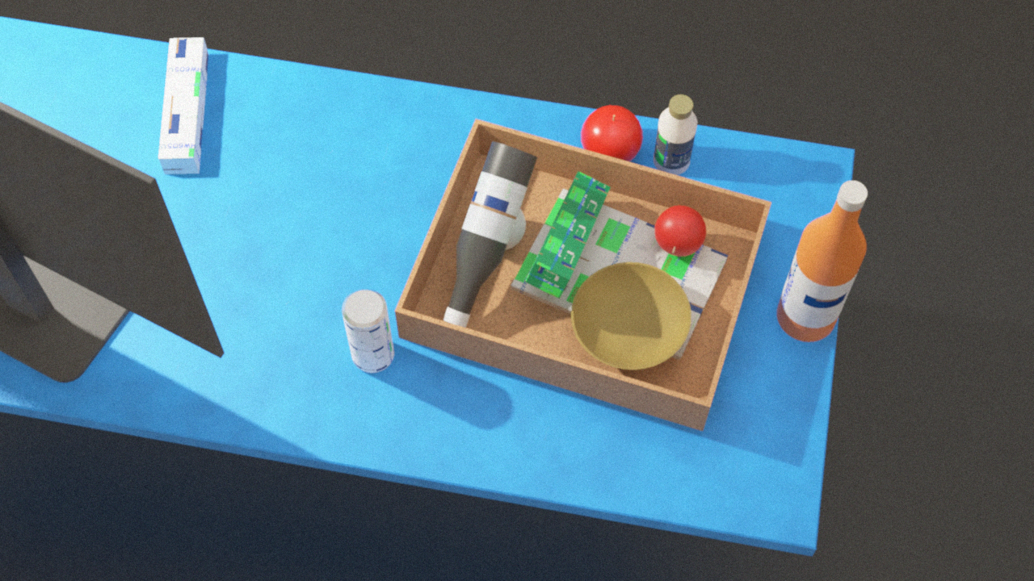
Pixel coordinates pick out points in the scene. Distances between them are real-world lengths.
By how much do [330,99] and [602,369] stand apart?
0.550m

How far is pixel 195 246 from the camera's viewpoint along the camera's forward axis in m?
1.965

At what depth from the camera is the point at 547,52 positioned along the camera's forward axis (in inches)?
114.28

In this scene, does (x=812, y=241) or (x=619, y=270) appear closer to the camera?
(x=812, y=241)

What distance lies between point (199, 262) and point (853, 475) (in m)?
1.168

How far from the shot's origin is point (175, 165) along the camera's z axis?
1.997m

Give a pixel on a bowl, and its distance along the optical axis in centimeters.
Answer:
(631,315), 189.8 centimeters

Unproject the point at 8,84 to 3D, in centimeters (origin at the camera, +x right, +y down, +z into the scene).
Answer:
(-70.7, -28.7, 208.5)

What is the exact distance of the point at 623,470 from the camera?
5.974 feet

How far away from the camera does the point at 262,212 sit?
199.0cm

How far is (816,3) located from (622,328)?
51.79 inches

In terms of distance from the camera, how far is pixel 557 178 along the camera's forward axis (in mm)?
2012

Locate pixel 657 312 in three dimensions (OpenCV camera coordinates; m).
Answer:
(0.177, 0.028, 1.898)

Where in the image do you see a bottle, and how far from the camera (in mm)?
(488, 225), 1848 mm

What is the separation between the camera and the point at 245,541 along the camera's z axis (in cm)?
244.1

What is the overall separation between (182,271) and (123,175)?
0.167 m

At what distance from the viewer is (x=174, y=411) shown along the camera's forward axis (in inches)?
73.06

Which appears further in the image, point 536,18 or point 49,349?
point 536,18

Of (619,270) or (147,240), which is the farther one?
(619,270)
